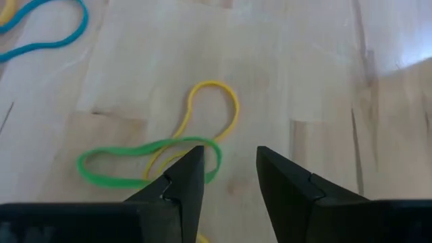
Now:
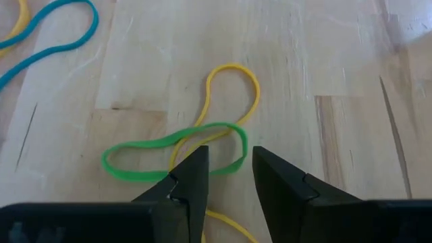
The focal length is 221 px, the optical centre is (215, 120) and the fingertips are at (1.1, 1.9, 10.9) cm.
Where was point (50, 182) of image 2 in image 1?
[22, 182]
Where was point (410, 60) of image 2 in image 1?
[380, 96]
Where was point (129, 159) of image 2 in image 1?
[105, 165]
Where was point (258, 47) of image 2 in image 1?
[242, 67]
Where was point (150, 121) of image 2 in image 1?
[129, 128]
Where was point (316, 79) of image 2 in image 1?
[294, 104]
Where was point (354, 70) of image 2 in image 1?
[328, 99]
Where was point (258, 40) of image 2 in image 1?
[243, 60]
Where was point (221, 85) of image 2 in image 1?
[203, 101]
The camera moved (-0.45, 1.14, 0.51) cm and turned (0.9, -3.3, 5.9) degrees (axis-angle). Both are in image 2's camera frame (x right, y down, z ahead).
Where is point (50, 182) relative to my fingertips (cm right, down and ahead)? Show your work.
In image 1: (22, 182)
Lens distortion: small
Without the rotation = (22, 182) rotated by (-0.9, 3.3, -5.9) degrees = (50, 201)
Shift in y = 201 - 182 = 19 px
Pixels from centre = 201 - 120 = 81 px
Depth = (focal length · move down - pixels from centre · move ahead) / shift = (221 · 1.14 - 81 · 0.51) / 19 = (251.94 - 41.31) / 19 = 210.63 / 19 = 11.1 cm
Right of the camera = (x - centre x) · depth / focal length = (50 - 215) · 11.1 / 221 = -8.3 cm
Down from the camera = (y - centre y) · depth / focal length = (182 - 120) · 11.1 / 221 = 3.1 cm
From the fingertips = (right, down, depth) - fingertips = (-8.3, 3.1, 11.1) - (1.1, 1.9, 10.9) = (-9.4, 1.2, 0.2) cm
Between the fingers? no
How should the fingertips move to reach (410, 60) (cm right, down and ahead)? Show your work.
In image 1: (380, 96)
Lens distortion: small
Without the rotation = (380, 96) rotated by (-0.9, 3.3, -5.9) degrees = (397, 80)
Shift in y = 80 - 60 = 20 px
Pixels from centre = 80 - 120 = -40 px
Depth = (focal length · move down - pixels from centre · move ahead) / shift = (221 · 1.14 - (-40) · 0.51) / 20 = (251.94 - (-20.4)) / 20 = 272.34 / 20 = 13.6 cm
Right of the camera ≈ 12.2 cm
Down from the camera ≈ -3.7 cm
From the fingertips = (right, down, depth) - fingertips = (12.2, -3.7, 13.6) - (1.1, 1.9, 10.9) = (11.1, -5.6, 2.7) cm
Between the fingers? no
